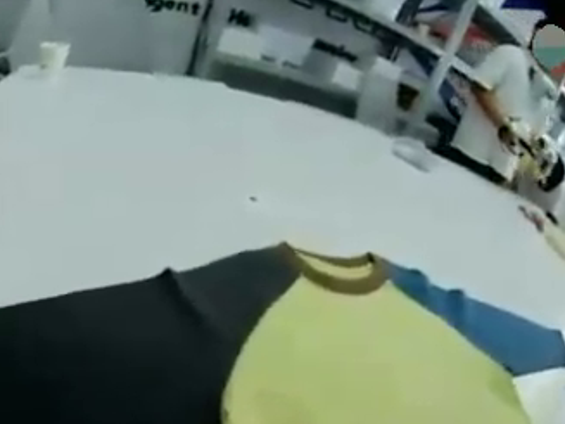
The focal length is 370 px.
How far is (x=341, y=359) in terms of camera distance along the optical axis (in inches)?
11.12

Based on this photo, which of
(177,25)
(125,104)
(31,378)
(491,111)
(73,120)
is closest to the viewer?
(31,378)

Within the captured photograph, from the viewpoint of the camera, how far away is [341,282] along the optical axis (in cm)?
37.3

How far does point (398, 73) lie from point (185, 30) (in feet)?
4.750

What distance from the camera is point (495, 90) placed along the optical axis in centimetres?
139.2

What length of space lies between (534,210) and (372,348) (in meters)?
1.684

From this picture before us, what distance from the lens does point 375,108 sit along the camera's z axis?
209.7cm

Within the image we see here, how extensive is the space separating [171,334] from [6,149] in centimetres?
35.5

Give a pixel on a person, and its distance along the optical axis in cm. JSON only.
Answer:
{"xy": [501, 90], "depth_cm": 137.3}

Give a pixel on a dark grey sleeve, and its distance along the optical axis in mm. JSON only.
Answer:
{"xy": [16, 369], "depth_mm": 171}

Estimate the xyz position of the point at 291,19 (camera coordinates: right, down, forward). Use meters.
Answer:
(0.092, -1.416, 2.434)

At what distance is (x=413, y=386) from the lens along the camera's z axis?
287 mm

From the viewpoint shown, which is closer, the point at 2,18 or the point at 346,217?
the point at 346,217

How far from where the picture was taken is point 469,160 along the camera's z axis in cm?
151.3

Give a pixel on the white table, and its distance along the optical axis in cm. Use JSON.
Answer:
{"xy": [85, 177], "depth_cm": 38.0}

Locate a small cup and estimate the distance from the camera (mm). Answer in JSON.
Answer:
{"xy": [54, 54], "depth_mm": 613}

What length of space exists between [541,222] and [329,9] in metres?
2.068

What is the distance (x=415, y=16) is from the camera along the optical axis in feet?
8.564

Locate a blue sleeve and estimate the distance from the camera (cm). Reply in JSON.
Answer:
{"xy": [484, 326], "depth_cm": 41.3}

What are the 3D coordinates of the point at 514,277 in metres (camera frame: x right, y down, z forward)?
(0.469, 0.108, 0.625)

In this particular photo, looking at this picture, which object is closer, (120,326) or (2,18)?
(120,326)

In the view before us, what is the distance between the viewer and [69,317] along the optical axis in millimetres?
221
